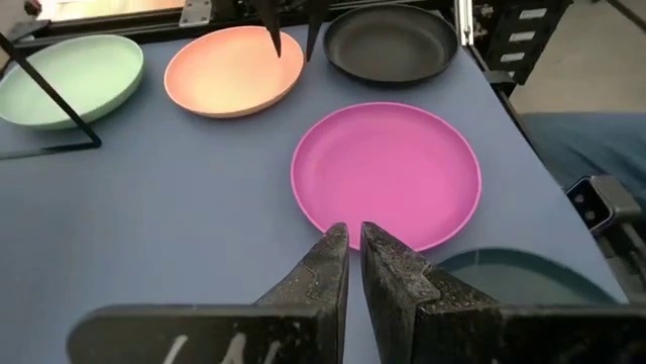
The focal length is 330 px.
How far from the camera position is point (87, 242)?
33.5cm

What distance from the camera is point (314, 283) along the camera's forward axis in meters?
0.066

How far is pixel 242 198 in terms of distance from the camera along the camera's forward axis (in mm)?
353

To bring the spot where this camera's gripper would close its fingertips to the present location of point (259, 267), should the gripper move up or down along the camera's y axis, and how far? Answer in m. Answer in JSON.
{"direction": "down", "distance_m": 0.058}

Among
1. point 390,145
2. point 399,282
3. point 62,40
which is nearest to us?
point 399,282

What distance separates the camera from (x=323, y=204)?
1.104ft

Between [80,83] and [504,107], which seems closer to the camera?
[504,107]

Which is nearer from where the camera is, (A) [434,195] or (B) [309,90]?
(A) [434,195]

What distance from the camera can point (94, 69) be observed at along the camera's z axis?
49.8 cm

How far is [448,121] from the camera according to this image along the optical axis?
1.307ft

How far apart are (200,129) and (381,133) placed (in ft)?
0.750

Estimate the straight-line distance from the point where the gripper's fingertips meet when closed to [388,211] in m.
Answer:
0.225

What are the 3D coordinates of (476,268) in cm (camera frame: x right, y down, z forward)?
(13.0, 7.1, 28.0)

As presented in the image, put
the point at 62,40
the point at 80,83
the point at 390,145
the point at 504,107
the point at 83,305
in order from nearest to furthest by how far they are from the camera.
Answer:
the point at 83,305 < the point at 390,145 < the point at 504,107 < the point at 80,83 < the point at 62,40

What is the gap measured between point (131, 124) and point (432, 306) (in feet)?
1.570

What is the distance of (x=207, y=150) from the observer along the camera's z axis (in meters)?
0.398

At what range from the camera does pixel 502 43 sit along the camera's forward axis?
625 millimetres

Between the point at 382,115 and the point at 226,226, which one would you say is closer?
the point at 226,226

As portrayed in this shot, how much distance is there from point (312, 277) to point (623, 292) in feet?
1.085

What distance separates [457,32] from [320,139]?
305 mm

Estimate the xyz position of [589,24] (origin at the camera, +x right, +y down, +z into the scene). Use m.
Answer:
(1.678, -1.019, 2.054)

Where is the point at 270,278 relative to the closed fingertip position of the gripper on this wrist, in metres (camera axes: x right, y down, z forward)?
(-0.061, 0.066, 0.191)

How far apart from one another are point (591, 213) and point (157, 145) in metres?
0.472

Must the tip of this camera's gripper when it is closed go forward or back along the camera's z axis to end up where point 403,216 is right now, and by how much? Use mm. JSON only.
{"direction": "forward", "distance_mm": 214}

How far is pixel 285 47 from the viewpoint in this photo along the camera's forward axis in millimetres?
482

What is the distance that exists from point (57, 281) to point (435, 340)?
38.6cm

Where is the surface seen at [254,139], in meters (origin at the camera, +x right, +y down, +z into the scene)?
(-0.087, -0.057, 0.403)
